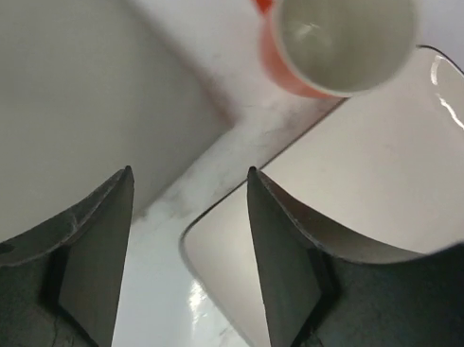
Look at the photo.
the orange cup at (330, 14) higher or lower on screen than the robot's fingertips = Higher.
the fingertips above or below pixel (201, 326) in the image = Above.
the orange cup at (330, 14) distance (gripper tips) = 7.4 inches.
